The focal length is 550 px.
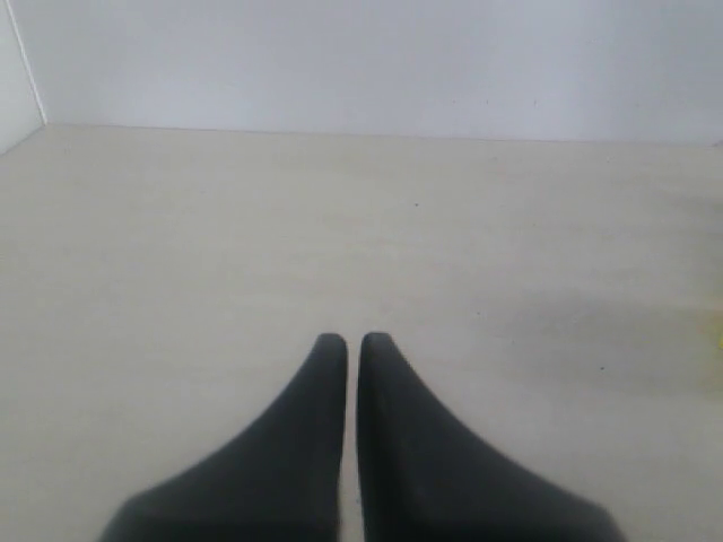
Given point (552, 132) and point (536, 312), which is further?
point (552, 132)

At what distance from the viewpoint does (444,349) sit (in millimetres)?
378

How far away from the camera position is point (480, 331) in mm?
393

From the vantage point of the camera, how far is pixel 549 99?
649mm

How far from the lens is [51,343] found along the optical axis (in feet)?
1.273

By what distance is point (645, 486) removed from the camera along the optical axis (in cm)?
29.2

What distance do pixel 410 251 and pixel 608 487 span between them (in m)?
0.240

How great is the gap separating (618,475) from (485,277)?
182 millimetres

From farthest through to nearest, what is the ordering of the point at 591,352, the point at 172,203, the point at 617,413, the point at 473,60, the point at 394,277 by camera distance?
the point at 473,60 > the point at 172,203 > the point at 394,277 > the point at 591,352 > the point at 617,413

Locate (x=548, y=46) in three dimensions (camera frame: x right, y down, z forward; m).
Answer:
(0.207, -0.219, 0.614)

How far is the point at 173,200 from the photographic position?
56.3 cm

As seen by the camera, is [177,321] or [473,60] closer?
[177,321]

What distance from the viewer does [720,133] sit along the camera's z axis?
2.140 feet

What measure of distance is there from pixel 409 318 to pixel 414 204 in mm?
174

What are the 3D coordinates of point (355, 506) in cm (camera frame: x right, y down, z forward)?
(-0.2, 13.4, 28.9)

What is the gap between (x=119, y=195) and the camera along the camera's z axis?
0.574m

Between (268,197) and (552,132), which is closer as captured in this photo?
(268,197)

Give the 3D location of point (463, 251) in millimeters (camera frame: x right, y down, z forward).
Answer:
(90, 4, 480)

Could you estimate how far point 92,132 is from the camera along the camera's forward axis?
2.359 ft

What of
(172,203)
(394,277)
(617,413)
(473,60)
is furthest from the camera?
(473,60)

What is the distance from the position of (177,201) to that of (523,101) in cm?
40.5

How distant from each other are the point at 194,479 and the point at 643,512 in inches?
11.44

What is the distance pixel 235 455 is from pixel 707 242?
52.6 cm
